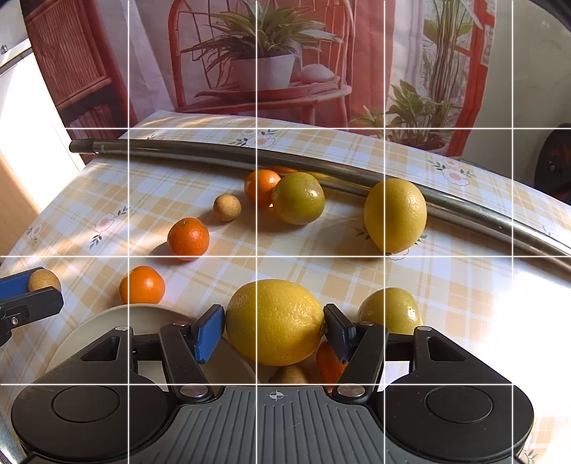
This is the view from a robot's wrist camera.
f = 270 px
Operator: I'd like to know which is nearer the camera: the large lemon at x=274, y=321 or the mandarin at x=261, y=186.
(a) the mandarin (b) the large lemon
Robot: b
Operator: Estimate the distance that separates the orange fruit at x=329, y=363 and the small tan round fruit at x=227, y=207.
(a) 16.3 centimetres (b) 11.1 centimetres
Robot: a
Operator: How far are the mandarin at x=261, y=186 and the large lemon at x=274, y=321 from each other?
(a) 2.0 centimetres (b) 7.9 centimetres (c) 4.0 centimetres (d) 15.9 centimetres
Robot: d
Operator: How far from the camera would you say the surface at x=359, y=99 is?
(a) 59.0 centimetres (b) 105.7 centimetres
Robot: a
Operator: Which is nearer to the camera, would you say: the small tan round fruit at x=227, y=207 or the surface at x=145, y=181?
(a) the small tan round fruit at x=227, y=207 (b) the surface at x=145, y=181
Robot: a
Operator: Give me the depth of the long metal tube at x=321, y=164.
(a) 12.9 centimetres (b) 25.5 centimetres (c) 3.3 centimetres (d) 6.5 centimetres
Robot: b
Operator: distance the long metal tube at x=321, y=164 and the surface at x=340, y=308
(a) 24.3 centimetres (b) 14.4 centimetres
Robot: b
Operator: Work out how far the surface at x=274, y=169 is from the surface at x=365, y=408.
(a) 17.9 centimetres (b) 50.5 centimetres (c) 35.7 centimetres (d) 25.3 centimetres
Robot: d
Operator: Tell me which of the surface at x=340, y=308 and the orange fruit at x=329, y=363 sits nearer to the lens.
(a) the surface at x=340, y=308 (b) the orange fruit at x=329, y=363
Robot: b
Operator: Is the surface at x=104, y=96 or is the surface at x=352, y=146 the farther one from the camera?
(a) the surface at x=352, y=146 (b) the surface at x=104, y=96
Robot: b
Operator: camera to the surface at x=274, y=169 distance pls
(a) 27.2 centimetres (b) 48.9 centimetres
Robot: a
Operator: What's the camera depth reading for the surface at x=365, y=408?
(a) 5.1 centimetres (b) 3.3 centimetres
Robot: a
